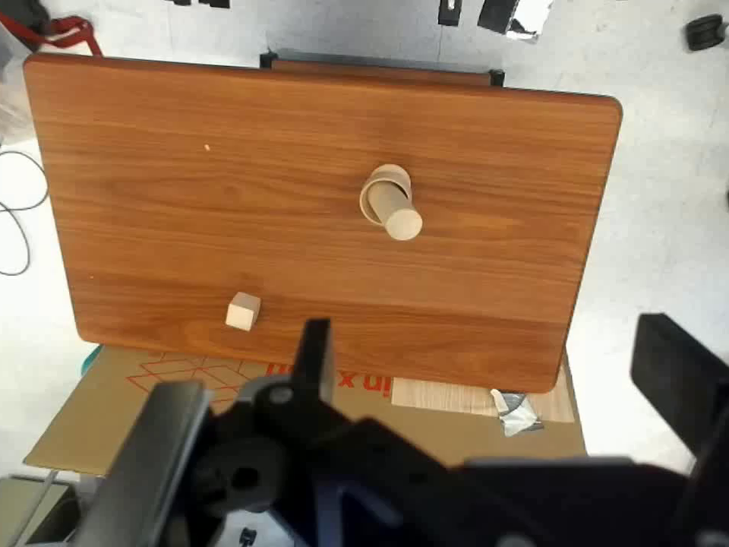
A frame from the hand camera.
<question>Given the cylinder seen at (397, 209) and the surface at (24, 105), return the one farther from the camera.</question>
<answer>surface at (24, 105)</answer>
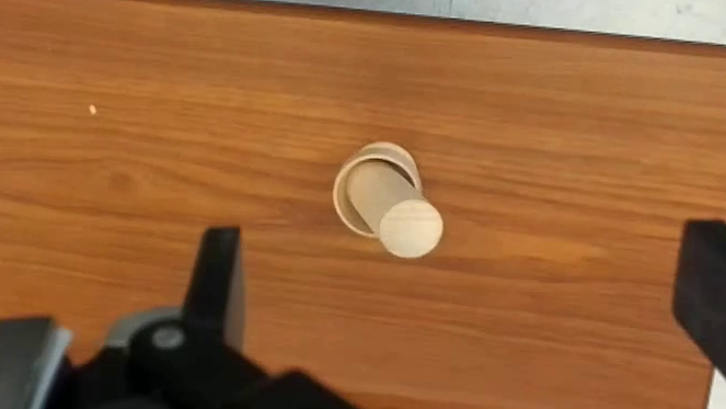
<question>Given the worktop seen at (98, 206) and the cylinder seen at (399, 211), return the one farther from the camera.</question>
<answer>worktop</answer>
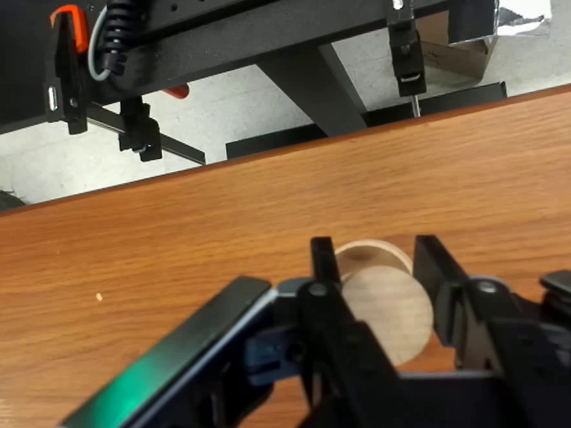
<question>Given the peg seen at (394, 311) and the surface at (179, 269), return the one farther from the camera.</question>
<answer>surface at (179, 269)</answer>
